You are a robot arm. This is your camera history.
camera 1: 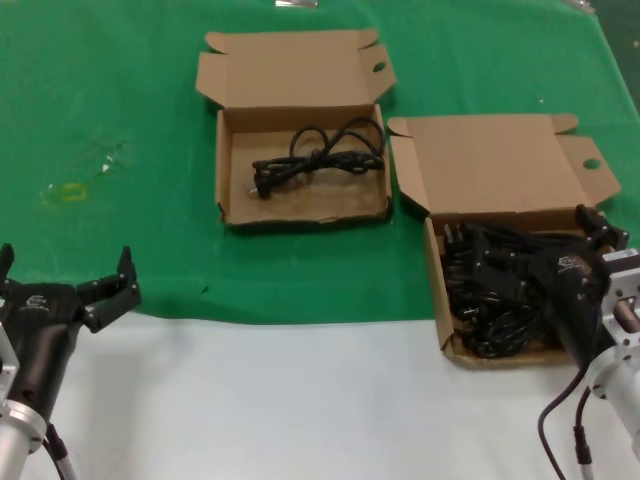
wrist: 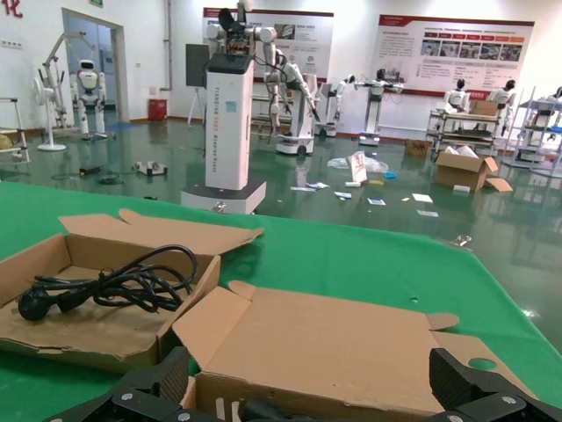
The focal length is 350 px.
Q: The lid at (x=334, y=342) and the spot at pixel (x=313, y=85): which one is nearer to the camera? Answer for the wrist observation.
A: The lid at (x=334, y=342)
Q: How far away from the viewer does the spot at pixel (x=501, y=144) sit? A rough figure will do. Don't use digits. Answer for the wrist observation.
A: Six hundred ten centimetres
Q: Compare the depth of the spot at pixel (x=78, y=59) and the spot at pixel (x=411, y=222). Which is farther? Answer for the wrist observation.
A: The spot at pixel (x=78, y=59)
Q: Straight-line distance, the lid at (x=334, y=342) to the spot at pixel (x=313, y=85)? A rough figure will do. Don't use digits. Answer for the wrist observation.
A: Five hundred ninety-seven centimetres
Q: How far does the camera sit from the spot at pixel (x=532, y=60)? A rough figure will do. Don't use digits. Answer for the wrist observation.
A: Six hundred eleven centimetres
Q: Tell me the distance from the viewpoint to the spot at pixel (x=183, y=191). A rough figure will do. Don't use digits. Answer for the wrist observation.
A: Two hundred fifty-seven centimetres
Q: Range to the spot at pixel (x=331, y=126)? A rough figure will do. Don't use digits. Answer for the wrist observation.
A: Six hundred ninety-four centimetres
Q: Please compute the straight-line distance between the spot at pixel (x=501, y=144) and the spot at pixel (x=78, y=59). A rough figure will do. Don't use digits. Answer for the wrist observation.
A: Seven hundred thirty-five centimetres
